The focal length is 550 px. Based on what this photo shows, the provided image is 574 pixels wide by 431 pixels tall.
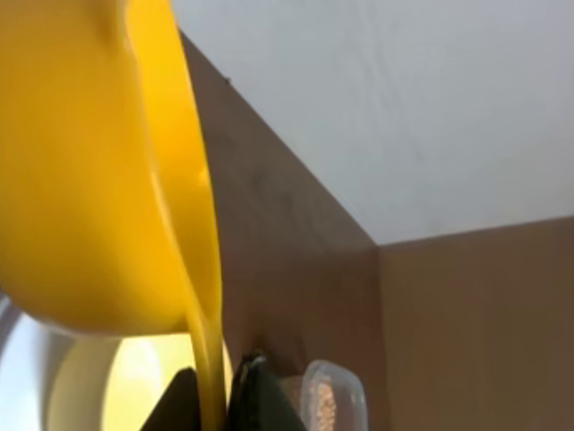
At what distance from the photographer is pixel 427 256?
1.08 metres

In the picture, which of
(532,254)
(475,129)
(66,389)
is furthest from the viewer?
(532,254)

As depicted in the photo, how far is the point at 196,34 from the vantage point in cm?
51.8

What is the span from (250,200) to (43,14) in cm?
53.3

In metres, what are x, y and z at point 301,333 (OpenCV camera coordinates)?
(0.016, 0.144, 0.677)

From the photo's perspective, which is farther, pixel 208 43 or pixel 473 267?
pixel 473 267

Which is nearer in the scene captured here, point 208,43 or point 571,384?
point 208,43

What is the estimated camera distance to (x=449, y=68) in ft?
1.96

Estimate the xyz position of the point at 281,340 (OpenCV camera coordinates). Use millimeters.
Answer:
(-8, 139, 618)

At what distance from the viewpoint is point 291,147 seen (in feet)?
2.44

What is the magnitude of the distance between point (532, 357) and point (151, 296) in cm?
99.5

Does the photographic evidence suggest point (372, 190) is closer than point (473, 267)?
Yes

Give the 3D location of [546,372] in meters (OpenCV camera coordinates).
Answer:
(0.413, 0.252, 0.929)

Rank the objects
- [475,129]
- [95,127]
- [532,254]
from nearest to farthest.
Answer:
[95,127]
[475,129]
[532,254]

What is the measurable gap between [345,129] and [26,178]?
654 millimetres

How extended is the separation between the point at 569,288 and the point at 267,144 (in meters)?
0.60

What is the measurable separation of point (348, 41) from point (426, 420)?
0.69 meters

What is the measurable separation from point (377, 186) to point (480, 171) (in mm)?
148

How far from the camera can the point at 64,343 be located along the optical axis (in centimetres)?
26.3

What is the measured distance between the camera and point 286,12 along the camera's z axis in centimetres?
49.6

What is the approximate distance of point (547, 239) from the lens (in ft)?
3.28

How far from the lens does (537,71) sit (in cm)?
61.4

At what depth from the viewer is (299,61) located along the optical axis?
0.57 meters
